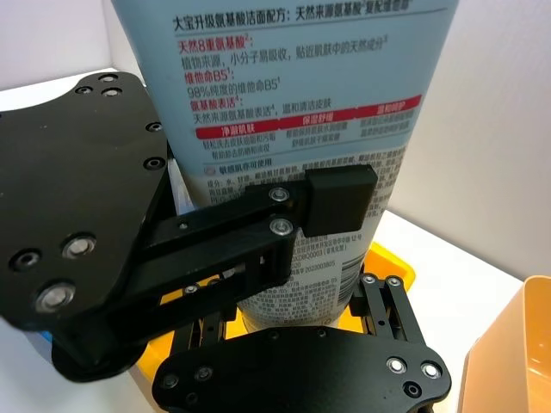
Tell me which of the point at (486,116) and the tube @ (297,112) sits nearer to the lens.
The tube @ (297,112).
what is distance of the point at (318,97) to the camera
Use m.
0.076 m.
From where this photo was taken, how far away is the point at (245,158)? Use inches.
3.2 in.
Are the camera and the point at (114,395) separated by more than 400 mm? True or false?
False.
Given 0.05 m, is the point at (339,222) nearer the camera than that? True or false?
False.
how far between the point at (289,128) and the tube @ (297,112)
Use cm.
0.4 cm.
